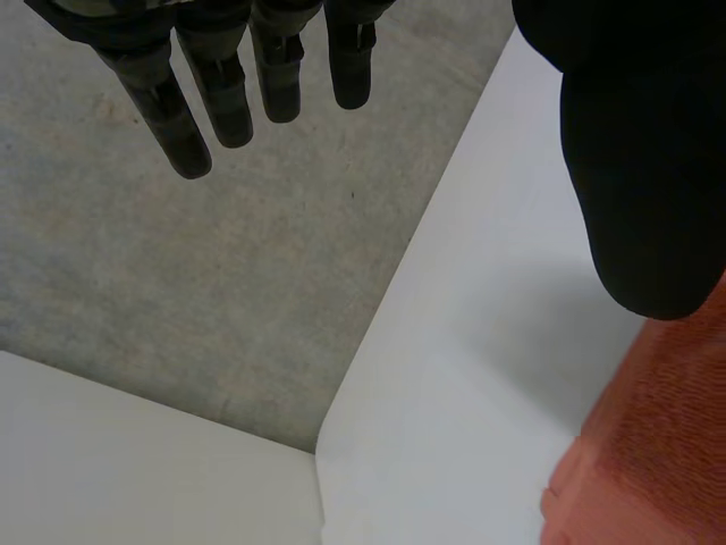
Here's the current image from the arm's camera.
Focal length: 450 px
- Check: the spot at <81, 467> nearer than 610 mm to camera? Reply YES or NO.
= YES
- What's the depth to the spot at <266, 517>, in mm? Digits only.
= 466
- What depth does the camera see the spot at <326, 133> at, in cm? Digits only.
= 57.4
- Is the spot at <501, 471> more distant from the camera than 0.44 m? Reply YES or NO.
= NO
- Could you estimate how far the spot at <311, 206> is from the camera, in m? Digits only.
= 0.587
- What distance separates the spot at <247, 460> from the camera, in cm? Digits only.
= 55.3
